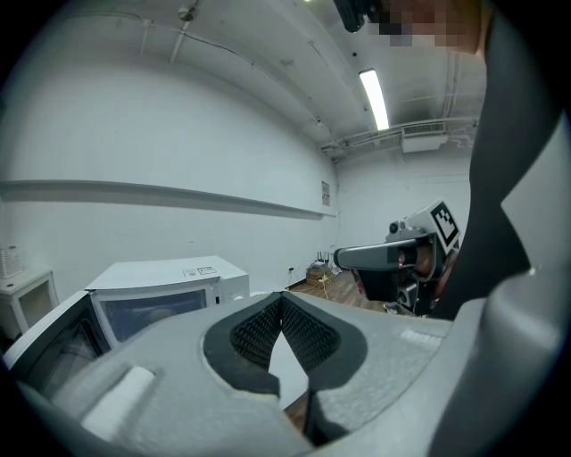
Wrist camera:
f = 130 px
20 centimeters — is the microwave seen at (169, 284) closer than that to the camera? no
